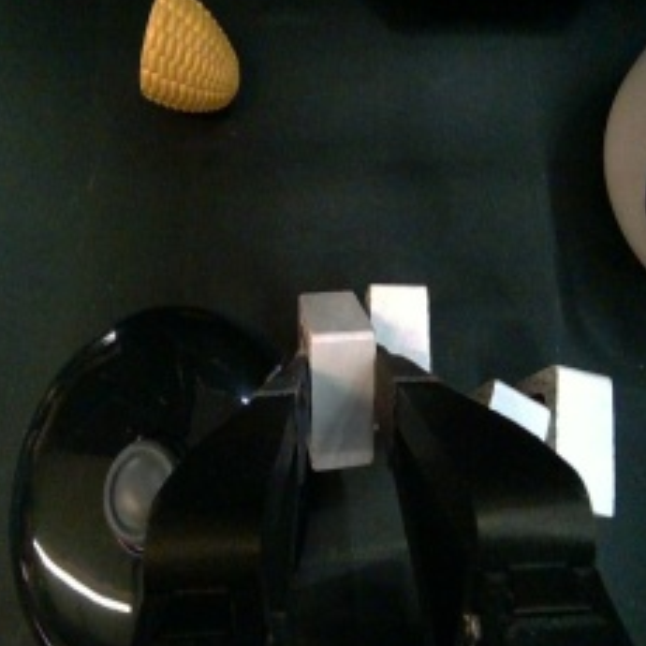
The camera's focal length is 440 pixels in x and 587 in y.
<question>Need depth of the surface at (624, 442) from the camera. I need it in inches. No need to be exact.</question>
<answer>7 in</answer>
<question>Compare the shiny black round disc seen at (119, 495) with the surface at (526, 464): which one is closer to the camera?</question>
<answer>The surface at (526, 464)</answer>
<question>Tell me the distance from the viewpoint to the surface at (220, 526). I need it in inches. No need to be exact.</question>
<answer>3 in</answer>
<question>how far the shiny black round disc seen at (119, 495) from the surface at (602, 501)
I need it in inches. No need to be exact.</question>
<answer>6 in</answer>
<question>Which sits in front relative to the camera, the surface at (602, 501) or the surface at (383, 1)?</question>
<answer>The surface at (602, 501)</answer>
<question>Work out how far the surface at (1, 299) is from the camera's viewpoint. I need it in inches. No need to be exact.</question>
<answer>7 in</answer>
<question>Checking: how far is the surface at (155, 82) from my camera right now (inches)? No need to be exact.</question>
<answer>7 in</answer>
